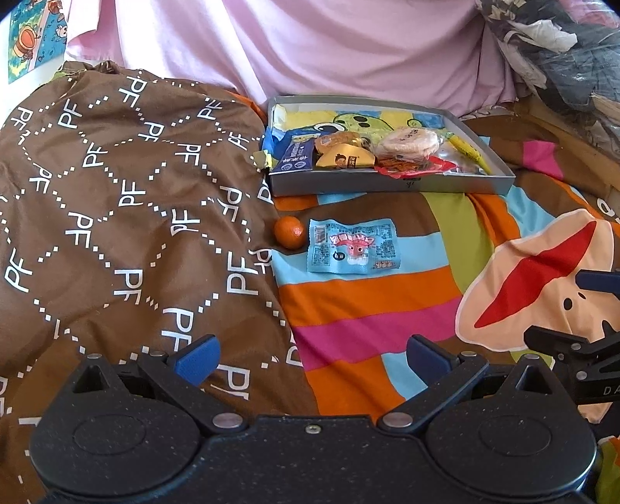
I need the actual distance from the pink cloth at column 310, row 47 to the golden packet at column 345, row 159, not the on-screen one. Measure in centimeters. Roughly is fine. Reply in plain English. The pink cloth at column 310, row 47 and the golden packet at column 345, row 159 sit about 30 cm from each other.
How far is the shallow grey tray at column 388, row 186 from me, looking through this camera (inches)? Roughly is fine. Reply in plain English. The range from the camera to the shallow grey tray at column 388, row 186 is 13 in.
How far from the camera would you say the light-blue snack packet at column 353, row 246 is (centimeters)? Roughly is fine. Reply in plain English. The light-blue snack packet at column 353, row 246 has a depth from the camera of 28 cm.
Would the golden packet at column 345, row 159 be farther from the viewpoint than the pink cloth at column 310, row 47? no
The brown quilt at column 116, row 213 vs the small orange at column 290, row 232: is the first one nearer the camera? yes
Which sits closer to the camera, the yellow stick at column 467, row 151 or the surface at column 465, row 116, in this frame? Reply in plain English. Of the yellow stick at column 467, row 151 and the surface at column 465, row 116, the one in front from the camera's view is the yellow stick at column 467, row 151.
